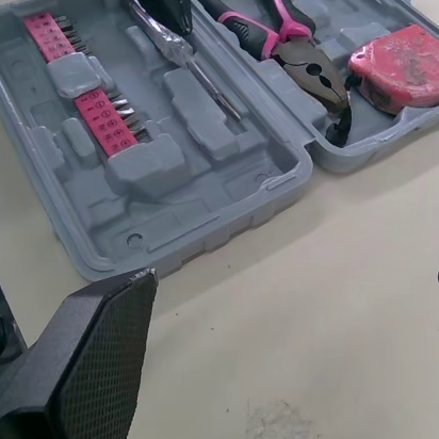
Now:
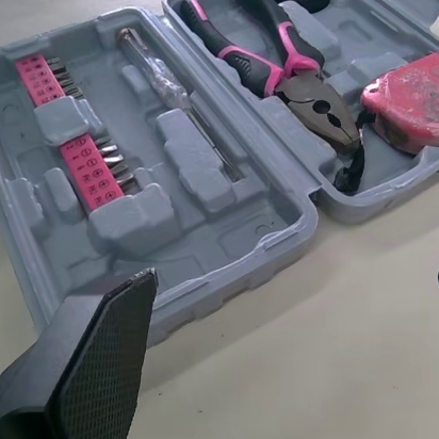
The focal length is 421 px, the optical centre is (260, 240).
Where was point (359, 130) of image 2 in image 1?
[347, 92]
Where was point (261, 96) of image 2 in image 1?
[259, 59]
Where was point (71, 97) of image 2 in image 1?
[82, 54]
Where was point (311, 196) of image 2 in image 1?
[306, 147]
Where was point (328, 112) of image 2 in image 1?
[320, 74]
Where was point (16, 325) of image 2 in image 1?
[43, 257]
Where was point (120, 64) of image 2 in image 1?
[124, 24]
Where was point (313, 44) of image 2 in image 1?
[306, 12]
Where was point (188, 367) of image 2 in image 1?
[200, 291]
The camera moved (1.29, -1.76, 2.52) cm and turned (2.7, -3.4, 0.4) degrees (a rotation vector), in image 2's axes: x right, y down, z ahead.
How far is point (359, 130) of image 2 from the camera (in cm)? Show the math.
In image 1: (347, 92)
Lens distortion: small
With the camera's turn undone = (347, 92) rotated by (-2.7, 3.4, -0.4) degrees = (371, 111)
Parallax in y = 111 − 130 = -19 px
Pixels from centre = 111 − 240 = -129 px
Depth = (focal length × move down − pixels from centre × move ahead) ÷ parallax = (421 × (-1.76) − (-129) × 2.52) ÷ (-19) = (-740.96 − (-325.08)) ÷ (-19) = -415.88 ÷ (-19) = 21.9 cm
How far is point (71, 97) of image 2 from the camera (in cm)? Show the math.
In image 1: (82, 54)
Lens distortion: small
With the camera's turn undone = (82, 54) rotated by (-2.7, 3.4, -0.4) degrees = (113, 82)
Parallax in x = 113 − 71 = 42 px
Pixels from centre = 113 − 260 = -147 px
Depth = (focal length × move right − pixels from centre × move ahead) ÷ parallax = (421 × 1.29 − (-147) × 2.52) ÷ 42 = (543.09 − (-370.44)) ÷ 42 = 913.53 ÷ 42 = 21.8 cm
